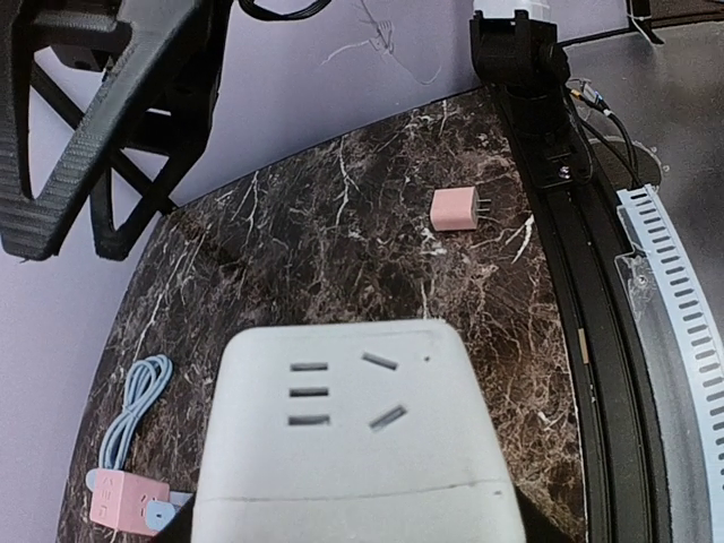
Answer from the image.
> Which is at less depth: the white socket block or the pink plug?
white socket block
> The pink plug less wide than 1.8 centimeters?
nope
